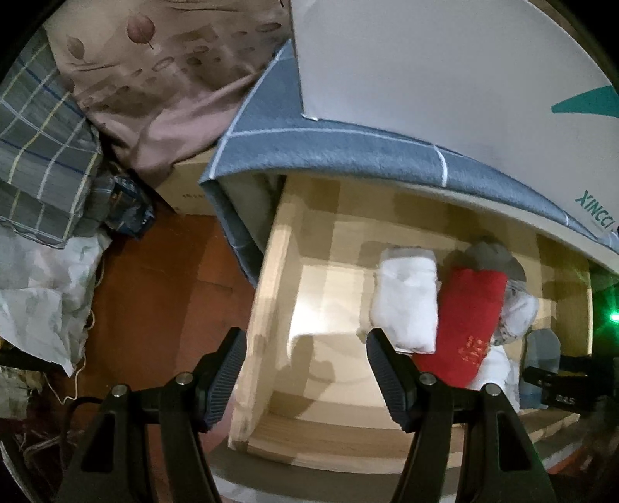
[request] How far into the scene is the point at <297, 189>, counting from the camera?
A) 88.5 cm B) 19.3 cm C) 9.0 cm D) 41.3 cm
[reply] B)
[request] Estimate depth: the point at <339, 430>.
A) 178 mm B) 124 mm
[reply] A)
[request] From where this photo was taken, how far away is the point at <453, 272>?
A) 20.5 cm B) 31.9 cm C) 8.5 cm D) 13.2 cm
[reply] A)
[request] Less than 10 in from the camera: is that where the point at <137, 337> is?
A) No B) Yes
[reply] A)
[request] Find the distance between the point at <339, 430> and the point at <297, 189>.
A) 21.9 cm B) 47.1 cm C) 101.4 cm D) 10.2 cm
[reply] A)
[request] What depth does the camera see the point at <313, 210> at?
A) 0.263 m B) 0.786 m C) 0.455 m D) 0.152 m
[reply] A)
